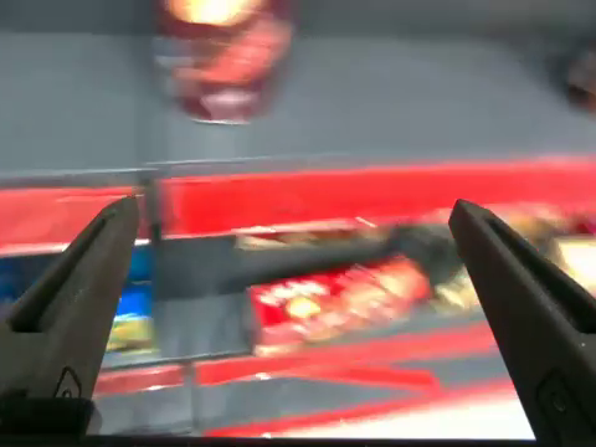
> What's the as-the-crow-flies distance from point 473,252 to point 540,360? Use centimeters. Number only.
3.5
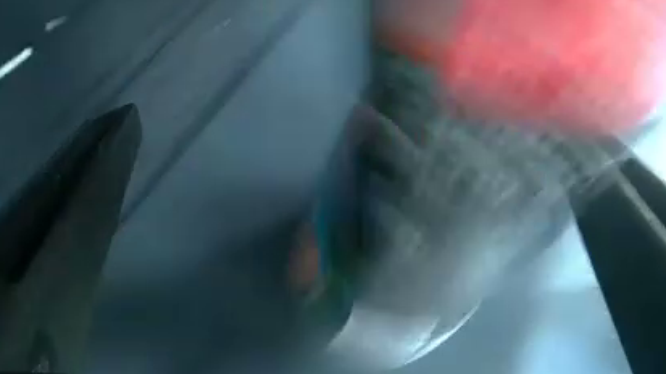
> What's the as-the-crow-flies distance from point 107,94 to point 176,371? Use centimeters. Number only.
9.0
